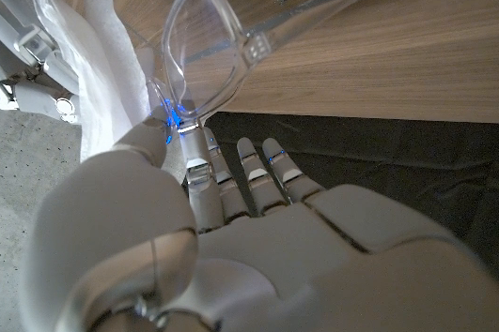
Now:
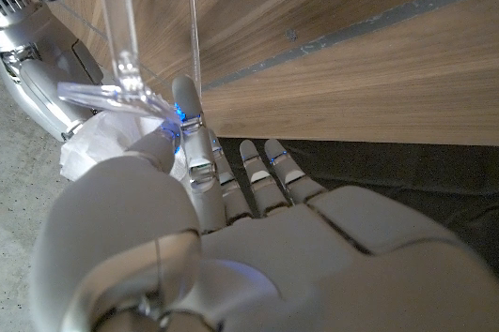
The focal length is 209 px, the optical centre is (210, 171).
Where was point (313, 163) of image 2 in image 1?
[300, 138]
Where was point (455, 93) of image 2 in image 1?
[438, 65]
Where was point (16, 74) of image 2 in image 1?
moved
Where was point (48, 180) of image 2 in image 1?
[38, 147]
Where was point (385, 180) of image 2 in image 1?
[368, 155]
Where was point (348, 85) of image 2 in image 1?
[337, 55]
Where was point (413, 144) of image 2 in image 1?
[398, 120]
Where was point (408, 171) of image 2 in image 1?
[390, 146]
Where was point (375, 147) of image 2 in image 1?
[362, 123]
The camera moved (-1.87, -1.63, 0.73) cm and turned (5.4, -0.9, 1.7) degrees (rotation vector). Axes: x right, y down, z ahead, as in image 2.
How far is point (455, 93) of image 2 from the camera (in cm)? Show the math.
In image 1: (438, 65)
Lens distortion: small, but non-square pixels can throw off triangulation
Depth: about 26.2 cm
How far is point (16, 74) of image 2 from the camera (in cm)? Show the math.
In image 1: it moved, so can't triangulate
Depth: about 17.2 cm
